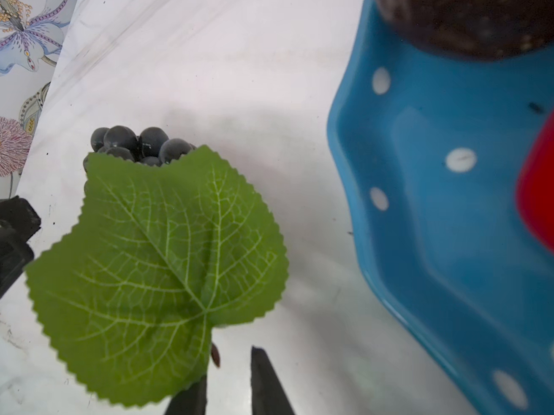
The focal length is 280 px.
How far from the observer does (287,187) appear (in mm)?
134

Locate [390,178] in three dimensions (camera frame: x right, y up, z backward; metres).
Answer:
(0.035, 0.009, -0.100)

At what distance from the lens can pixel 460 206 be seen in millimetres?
93

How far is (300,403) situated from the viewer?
0.11 metres

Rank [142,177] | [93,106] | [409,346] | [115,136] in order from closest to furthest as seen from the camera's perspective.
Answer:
[142,177] → [409,346] → [115,136] → [93,106]

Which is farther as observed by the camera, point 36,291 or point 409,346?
point 409,346

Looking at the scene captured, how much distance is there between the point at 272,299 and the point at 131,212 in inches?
1.85

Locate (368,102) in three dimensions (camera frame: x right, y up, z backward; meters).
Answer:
(0.030, 0.034, -0.105)

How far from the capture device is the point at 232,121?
161 mm

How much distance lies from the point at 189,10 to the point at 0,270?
0.20 meters

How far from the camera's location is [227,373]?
0.13 m

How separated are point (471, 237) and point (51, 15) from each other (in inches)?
23.36

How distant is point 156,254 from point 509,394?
0.289 ft

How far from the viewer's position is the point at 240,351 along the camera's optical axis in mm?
130

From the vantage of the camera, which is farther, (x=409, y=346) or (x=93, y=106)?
(x=93, y=106)

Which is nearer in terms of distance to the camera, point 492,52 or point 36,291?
point 36,291

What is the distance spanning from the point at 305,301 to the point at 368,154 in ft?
0.19

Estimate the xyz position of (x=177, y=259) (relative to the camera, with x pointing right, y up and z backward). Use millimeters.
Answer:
(-28, -13, -76)

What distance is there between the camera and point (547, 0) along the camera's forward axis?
6.8cm

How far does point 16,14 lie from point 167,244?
21.31 inches

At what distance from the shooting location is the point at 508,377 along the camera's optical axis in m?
0.08

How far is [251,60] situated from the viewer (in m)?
0.16

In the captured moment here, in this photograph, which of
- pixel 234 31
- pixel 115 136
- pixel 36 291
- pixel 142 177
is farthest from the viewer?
pixel 234 31
